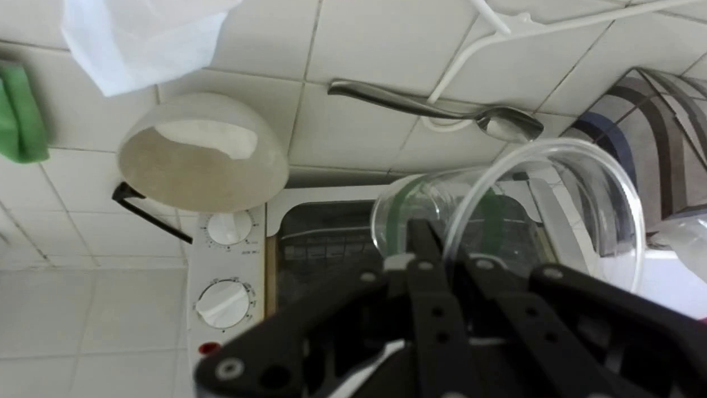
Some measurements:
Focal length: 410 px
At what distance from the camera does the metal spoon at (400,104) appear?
35.2 centimeters
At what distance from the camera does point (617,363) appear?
10.2 centimeters
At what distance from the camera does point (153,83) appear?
27.4 centimeters
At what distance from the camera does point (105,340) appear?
52.3 centimeters
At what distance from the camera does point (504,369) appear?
8.7 centimeters
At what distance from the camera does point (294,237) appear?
40.7 centimeters
